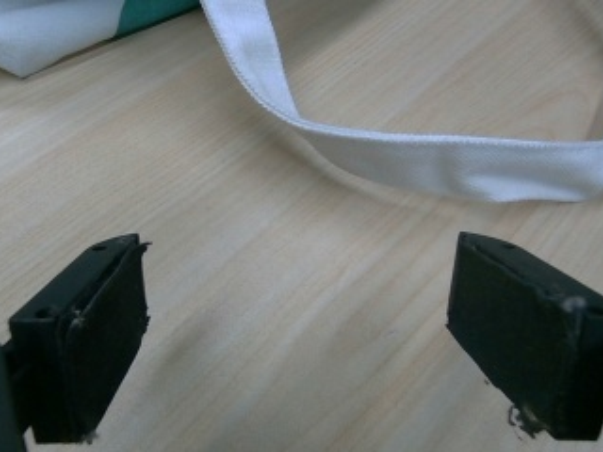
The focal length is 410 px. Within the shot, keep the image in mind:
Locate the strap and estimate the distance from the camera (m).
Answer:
(449, 164), 0.142 m

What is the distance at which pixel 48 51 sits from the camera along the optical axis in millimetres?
165

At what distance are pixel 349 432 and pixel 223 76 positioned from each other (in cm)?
14.4

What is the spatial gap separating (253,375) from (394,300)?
0.163 ft

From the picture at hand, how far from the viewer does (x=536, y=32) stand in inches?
8.20

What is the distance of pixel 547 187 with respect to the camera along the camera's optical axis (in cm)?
15.3

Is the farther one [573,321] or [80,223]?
[80,223]

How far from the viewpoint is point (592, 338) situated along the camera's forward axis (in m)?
0.065

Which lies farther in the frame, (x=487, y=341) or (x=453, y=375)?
(x=453, y=375)

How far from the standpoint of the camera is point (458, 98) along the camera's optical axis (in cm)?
18.0

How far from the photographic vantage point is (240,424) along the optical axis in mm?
109

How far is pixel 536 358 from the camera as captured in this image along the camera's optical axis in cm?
7.2

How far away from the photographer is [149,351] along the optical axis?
11.6 centimetres

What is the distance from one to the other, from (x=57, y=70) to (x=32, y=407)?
159mm

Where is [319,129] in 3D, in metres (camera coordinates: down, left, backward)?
(-0.032, -0.006, -0.138)

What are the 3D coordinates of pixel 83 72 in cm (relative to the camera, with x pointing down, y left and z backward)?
(-6.7, 9.5, -17.0)

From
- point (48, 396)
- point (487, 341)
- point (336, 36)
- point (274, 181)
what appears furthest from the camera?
point (336, 36)
